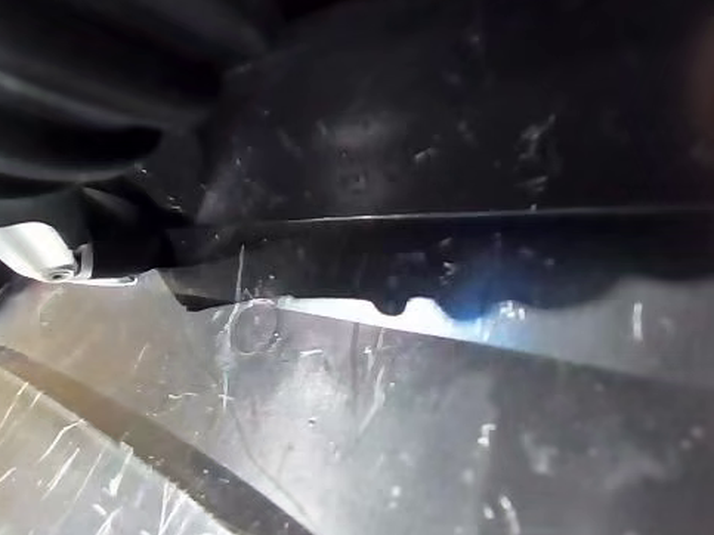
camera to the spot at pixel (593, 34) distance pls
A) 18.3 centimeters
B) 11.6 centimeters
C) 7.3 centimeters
C
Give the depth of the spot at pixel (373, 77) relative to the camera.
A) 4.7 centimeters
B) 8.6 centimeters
B
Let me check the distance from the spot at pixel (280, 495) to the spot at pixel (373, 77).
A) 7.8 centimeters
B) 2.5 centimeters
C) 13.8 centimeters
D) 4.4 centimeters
A
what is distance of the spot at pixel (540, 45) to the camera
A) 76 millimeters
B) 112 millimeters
A
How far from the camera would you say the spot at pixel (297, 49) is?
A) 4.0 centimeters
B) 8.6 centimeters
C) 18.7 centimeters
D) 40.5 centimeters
B
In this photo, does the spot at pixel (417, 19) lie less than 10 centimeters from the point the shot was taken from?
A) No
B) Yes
B
